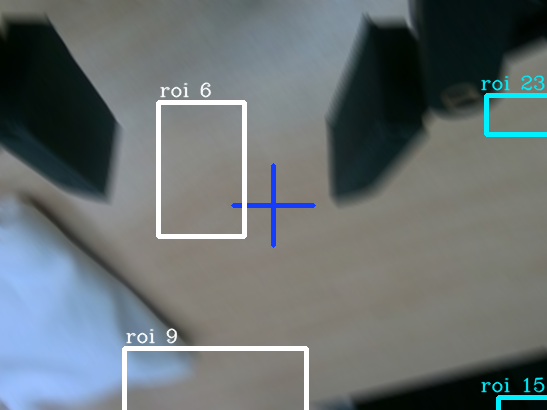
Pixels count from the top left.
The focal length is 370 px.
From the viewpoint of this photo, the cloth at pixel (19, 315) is 18.6 centimetres away.
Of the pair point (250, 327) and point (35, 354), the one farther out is point (250, 327).
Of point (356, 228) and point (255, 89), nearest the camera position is point (255, 89).
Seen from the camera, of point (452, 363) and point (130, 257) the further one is point (452, 363).
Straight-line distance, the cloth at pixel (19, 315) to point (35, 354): 3.5 centimetres.
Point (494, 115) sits 17.4 centimetres from the camera.
